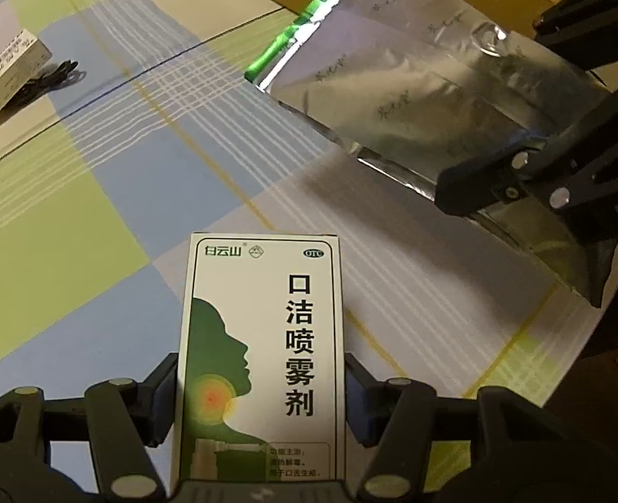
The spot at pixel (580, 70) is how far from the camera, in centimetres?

approximately 13.6 cm

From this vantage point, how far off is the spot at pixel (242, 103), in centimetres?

approximately 31.3 cm

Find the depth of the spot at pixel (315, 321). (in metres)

approximately 0.146 m

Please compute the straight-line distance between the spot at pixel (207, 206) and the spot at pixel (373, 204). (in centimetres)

approximately 10.4 cm

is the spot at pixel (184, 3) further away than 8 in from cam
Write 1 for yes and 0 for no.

1

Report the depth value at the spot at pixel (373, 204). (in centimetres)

approximately 27.1 cm

